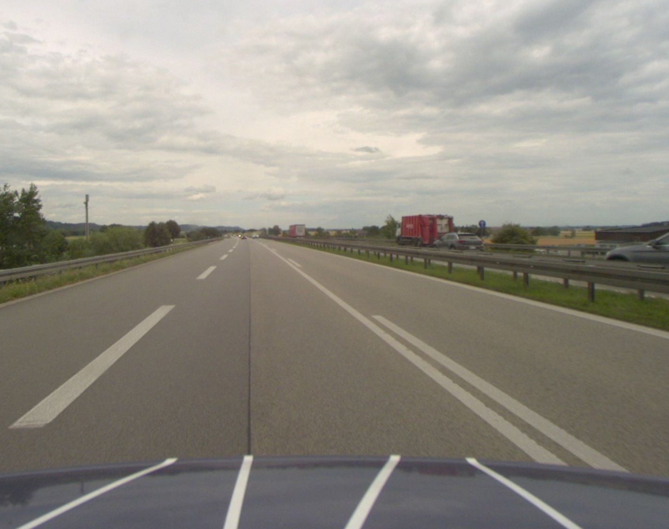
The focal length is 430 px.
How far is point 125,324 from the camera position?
25.3 ft

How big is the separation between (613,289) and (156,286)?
11746 mm

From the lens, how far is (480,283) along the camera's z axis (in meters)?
14.3

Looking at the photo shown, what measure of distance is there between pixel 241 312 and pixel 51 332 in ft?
12.0

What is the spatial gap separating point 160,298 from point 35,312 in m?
3.05

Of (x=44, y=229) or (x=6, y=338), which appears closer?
(x=6, y=338)

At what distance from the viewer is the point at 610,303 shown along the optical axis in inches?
413

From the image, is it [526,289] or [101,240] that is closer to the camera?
[526,289]

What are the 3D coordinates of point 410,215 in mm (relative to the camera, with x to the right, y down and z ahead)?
(7751, -5347, 49388)

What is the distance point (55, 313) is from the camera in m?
8.91

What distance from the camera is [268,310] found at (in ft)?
30.7

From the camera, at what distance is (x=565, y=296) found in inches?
448

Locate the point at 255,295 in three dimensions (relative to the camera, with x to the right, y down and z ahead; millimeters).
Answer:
(-2167, 836, 11455)

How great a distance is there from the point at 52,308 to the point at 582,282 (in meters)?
11.3

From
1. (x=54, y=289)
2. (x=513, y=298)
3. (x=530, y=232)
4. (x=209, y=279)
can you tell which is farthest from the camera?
(x=530, y=232)

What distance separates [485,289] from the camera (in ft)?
39.1

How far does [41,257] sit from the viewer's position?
22.1 metres

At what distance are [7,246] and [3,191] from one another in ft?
12.5

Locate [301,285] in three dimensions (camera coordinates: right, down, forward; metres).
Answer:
(-1.12, 0.65, 13.64)

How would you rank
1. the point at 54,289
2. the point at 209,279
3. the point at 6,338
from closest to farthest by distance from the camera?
the point at 6,338, the point at 54,289, the point at 209,279

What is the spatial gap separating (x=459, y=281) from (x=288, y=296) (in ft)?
18.4

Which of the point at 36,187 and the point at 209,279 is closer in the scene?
the point at 209,279

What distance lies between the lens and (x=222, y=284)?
13.9 metres
